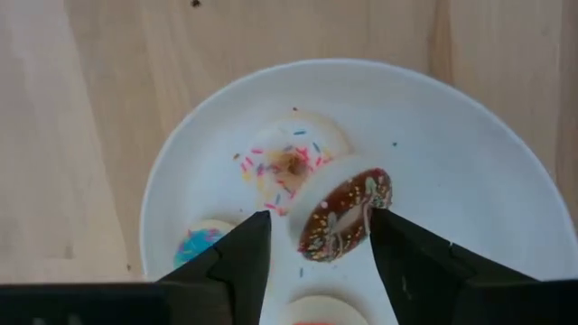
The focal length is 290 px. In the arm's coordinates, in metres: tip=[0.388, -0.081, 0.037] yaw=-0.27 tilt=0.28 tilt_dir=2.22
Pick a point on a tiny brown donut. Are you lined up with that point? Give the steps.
Tiny brown donut: at (345, 215)
Where the gripper would land: (318, 215)
Error right in the image ≈ 0.010 m
Error up in the image ≈ 0.000 m
Image right, in the arm's axes = (cos(yaw), sin(yaw)) = (cos(-0.27), sin(-0.27)) = (0.964, -0.267)
Image up, in the arm's axes = (-sin(yaw), cos(yaw)) = (0.267, 0.964)
Move = error right * image right + error up * image up = 0.010 * (0.964, -0.267) + 0.000 * (0.267, 0.964) = (0.010, -0.003) m
New position = tip + move = (0.388, -0.081) + (0.010, -0.003) = (0.398, -0.084) m
Length of the move = sqrt(0.010^2 + (-0.003)^2) = 0.010 m
Lined up (within 0.02 m)? 0.010 < 0.02, so yes
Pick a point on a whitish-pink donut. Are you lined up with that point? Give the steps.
Whitish-pink donut: at (287, 164)
Where the gripper would land: (318, 215)
Error right in the image ≈ -0.016 m
Error up in the image ≈ 0.015 m
Image right, in the arm's axes = (cos(yaw), sin(yaw)) = (cos(-0.27), sin(-0.27)) = (0.964, -0.267)
Image up, in the arm's axes = (-sin(yaw), cos(yaw)) = (0.267, 0.964)
Move = error right * image right + error up * image up = -0.016 * (0.964, -0.267) + 0.015 * (0.267, 0.964) = (-0.011, 0.019) m
New position = tip + move = (0.388, -0.081) + (-0.011, 0.019) = (0.377, -0.062) m
Length of the move = sqrt((-0.011)^2 + 0.019^2) = 0.022 m
Lined up (within 0.02 m)? 0.022 >= 0.02, so no
